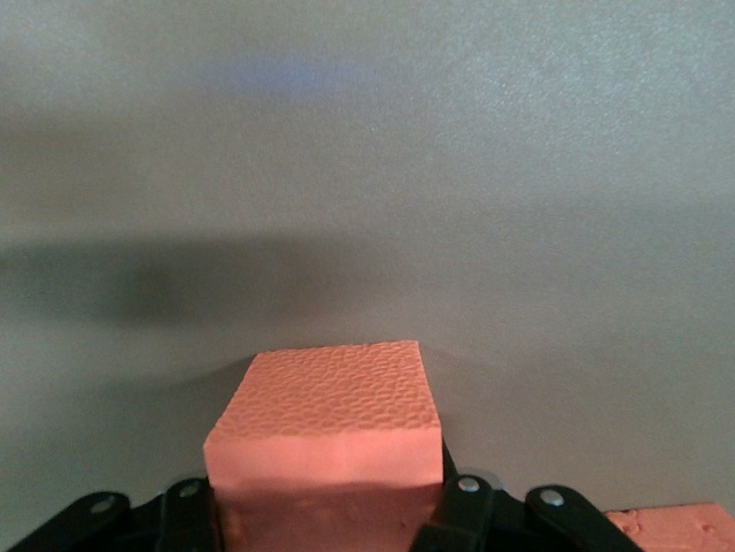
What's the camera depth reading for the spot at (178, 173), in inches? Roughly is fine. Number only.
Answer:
6
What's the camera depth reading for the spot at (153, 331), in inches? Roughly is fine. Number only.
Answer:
6
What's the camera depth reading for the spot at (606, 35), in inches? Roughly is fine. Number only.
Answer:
5
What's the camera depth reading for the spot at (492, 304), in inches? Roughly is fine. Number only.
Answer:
6
